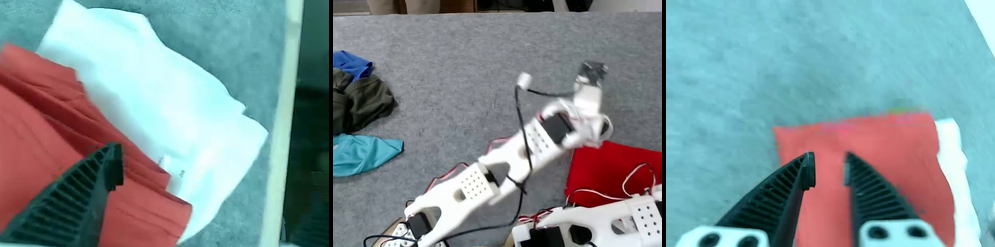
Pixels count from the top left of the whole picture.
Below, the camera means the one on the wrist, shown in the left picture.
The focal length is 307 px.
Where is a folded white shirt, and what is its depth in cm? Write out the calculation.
Location: (155, 108)
Opposite edges: (90, 8), (229, 196)
Span in pixels = sqrt((229 - 90)**2 + (196 - 8)**2) = 234 px
Actual span ~ 14.7 cm
Depth = focal length * actual span / span in pixels = 307 * 14.7 / 234 = 19.3 cm
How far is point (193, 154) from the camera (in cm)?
18.4
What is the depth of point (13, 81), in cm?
15.8
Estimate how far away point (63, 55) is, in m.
0.20
